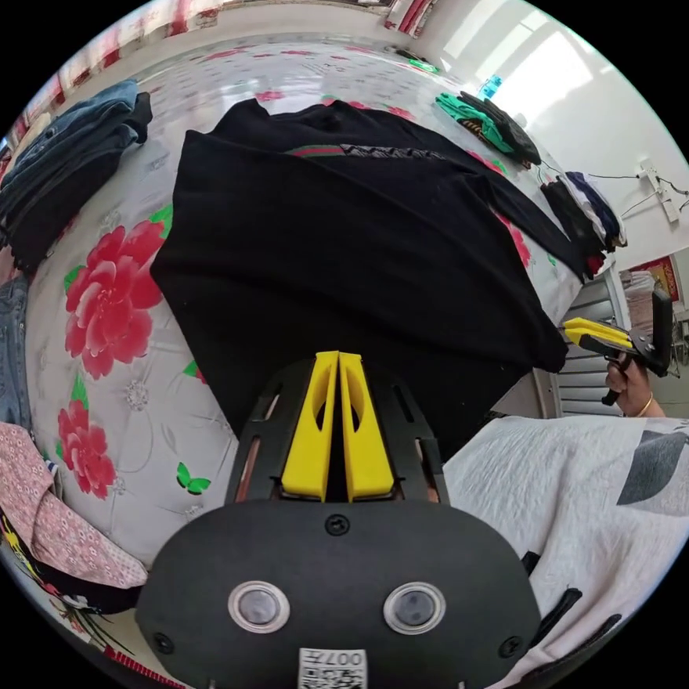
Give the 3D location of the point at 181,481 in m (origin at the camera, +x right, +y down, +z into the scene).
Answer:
(-0.165, 0.136, 0.156)

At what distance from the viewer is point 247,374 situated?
0.601 feet

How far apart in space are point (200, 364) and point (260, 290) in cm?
8.9

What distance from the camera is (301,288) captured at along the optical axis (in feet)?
0.66

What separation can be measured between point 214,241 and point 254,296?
0.08m

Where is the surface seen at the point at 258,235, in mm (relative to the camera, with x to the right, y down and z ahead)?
(-86, -112, 199)

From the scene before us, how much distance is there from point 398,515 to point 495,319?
28.6 cm

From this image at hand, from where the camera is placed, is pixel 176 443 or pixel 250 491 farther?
pixel 176 443

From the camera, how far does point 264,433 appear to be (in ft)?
0.24

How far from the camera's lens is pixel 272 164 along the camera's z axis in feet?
0.71

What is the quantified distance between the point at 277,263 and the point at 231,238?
5.9 centimetres

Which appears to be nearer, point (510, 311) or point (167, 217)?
point (167, 217)

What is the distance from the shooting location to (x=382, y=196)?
0.803 ft

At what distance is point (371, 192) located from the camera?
0.793 ft

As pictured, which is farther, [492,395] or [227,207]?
[492,395]

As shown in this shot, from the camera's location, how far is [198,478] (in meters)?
0.16

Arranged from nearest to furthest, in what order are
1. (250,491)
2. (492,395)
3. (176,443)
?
(250,491)
(176,443)
(492,395)

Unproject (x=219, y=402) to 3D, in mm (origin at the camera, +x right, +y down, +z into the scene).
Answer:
(-112, 51, 173)

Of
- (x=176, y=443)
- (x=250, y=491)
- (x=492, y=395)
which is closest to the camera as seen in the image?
(x=250, y=491)

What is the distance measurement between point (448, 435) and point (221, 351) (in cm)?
25.7

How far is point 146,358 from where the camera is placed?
0.561ft

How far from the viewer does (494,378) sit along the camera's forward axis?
0.812ft

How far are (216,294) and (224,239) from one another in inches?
2.39
